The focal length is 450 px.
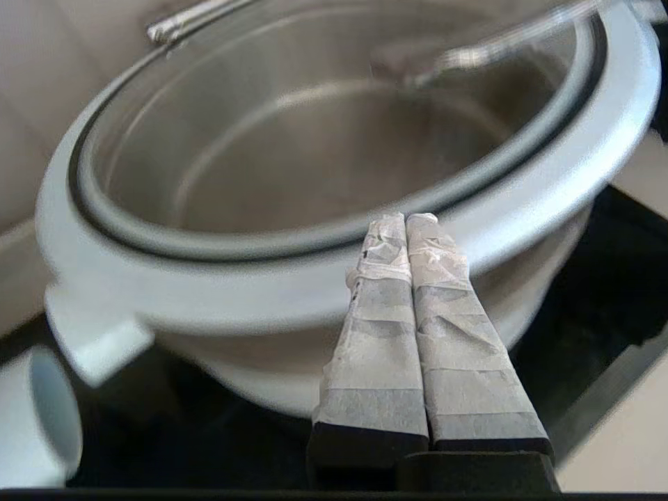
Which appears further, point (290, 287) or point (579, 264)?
point (579, 264)

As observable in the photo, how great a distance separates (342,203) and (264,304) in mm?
235

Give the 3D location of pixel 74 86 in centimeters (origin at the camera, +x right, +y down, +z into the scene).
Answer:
(-22.1, -14.0, 40.5)

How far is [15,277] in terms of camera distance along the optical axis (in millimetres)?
421

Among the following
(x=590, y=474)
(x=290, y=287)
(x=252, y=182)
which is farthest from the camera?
(x=252, y=182)

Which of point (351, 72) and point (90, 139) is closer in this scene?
point (90, 139)

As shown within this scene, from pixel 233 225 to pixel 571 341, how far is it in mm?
276

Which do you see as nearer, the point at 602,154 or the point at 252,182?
the point at 602,154

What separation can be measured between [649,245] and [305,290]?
12.37 inches

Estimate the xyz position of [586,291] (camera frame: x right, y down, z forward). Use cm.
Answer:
(19.1, 3.1, 32.7)

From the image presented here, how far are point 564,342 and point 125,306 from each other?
0.917ft

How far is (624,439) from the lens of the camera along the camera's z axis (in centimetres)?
26.7

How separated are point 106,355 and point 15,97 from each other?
257mm

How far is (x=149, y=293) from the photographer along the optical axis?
7.01 inches

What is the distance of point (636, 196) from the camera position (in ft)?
1.198

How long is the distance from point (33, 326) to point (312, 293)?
341 mm

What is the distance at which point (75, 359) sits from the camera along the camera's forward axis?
0.257 m

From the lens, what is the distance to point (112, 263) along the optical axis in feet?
0.639

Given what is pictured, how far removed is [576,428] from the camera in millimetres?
276

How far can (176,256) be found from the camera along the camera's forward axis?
0.610 ft

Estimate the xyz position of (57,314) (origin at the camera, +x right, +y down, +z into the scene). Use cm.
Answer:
(-15.7, 3.7, 26.9)

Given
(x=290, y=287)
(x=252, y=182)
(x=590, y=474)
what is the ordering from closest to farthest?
(x=290, y=287) → (x=590, y=474) → (x=252, y=182)

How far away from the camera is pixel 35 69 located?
385 millimetres
